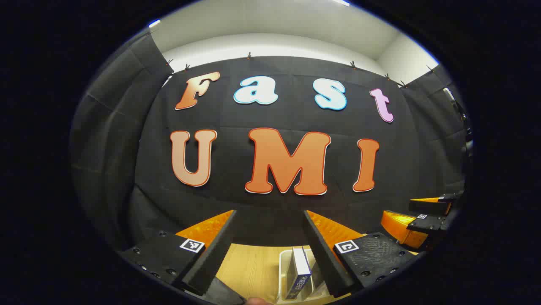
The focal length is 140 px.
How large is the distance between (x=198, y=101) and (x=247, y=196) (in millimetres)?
677

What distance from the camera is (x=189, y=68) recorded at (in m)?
0.697

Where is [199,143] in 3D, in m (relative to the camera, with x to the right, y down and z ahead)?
(-0.373, -0.077, 0.645)

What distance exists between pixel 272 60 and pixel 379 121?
0.836 metres

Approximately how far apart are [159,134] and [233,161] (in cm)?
58.5

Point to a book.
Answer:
[299, 271]

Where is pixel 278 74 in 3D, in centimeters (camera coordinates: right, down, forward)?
(5.1, -55.0, 66.9)

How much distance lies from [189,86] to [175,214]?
0.964 m

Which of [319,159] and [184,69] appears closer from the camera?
[319,159]

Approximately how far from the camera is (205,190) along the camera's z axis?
0.630 metres

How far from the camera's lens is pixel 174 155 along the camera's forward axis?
65.1cm

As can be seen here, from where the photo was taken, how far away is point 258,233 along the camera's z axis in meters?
0.614

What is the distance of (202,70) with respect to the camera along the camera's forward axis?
0.689m

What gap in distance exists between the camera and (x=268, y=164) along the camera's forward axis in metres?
0.605

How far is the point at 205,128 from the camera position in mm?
656

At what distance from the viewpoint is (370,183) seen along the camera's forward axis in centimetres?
60.3
